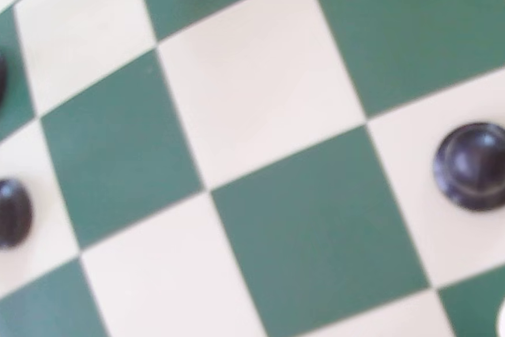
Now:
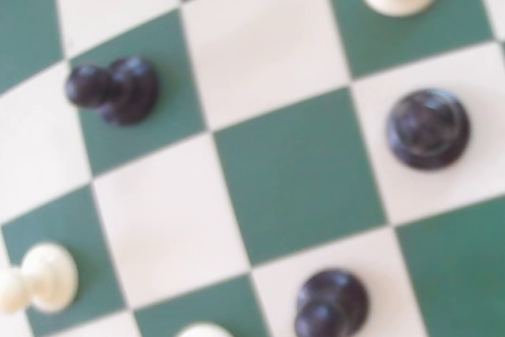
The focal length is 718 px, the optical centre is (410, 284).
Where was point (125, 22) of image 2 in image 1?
out of view
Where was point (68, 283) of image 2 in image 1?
out of view
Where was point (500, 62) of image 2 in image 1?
out of view
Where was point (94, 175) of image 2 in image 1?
out of view
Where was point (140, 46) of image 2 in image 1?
out of view
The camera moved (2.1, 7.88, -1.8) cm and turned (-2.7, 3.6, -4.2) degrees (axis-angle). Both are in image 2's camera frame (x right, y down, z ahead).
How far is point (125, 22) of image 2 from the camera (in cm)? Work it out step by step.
Same point in image 1: out of view, so can't triangulate
Depth by eye ~ 16.6 cm
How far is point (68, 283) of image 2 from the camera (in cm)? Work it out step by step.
Same point in image 1: out of view, so can't triangulate
Depth by eye ~ 17.5 cm
